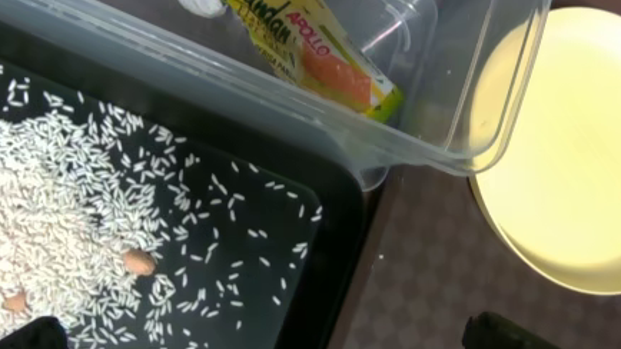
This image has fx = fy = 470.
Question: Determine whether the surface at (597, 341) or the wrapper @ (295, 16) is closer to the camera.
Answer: wrapper @ (295, 16)

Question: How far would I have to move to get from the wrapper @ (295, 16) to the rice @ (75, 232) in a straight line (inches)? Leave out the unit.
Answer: 6.5

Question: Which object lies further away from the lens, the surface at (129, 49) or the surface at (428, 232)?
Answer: surface at (428, 232)

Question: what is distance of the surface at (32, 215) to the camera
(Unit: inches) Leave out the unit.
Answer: 9.1

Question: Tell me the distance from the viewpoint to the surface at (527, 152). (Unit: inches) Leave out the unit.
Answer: 12.6

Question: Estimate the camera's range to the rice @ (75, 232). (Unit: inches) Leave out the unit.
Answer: 9.3

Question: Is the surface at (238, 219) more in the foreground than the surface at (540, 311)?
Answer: Yes.

